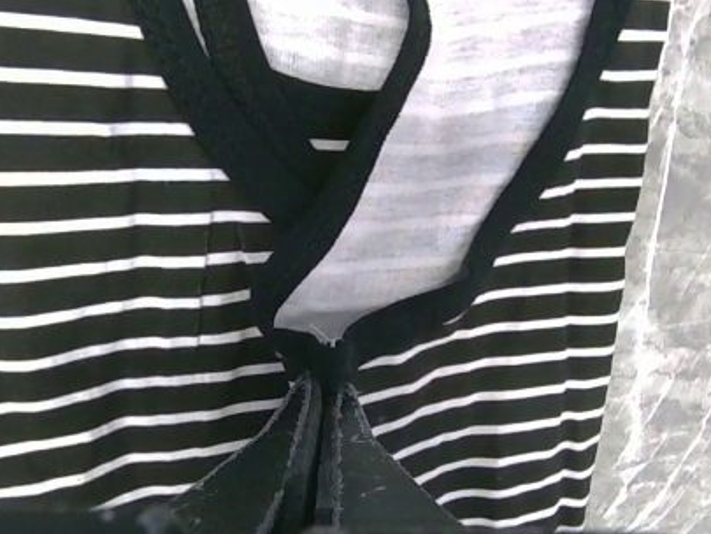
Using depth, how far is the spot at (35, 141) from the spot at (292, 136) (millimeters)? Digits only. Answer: 55
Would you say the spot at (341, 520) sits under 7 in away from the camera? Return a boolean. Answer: True
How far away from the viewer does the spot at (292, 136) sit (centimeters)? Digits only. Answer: 16.1
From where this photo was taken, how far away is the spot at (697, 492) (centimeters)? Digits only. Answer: 23.8
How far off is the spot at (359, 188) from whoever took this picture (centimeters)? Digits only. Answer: 16.8
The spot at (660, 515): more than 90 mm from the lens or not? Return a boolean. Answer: True
